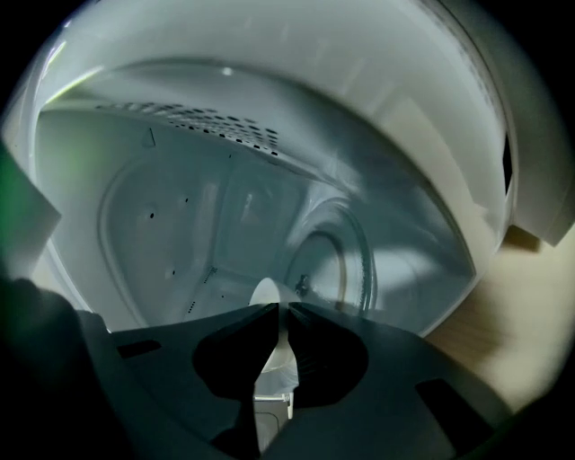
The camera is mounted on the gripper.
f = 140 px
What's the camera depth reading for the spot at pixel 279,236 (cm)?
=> 31.4
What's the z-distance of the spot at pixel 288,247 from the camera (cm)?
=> 31.2
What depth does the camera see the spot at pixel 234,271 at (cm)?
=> 33.7
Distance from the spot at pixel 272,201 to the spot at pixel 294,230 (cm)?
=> 7.9
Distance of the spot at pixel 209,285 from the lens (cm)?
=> 29.6
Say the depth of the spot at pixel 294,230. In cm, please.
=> 30.3
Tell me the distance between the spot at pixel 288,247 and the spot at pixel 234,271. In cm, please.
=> 15.6
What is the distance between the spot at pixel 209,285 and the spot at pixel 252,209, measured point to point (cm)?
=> 21.0
